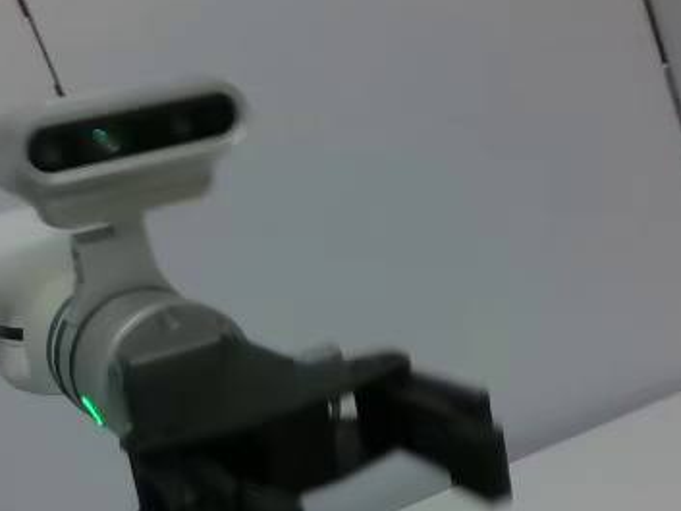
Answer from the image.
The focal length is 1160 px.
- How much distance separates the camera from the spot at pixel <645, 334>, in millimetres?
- 888 millimetres
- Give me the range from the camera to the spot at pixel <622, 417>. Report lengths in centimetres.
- 85.4 centimetres
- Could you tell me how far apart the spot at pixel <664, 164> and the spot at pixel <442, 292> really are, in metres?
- 0.187 metres
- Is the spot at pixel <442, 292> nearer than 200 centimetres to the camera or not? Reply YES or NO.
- YES
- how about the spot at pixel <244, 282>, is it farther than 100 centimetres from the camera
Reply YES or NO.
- NO
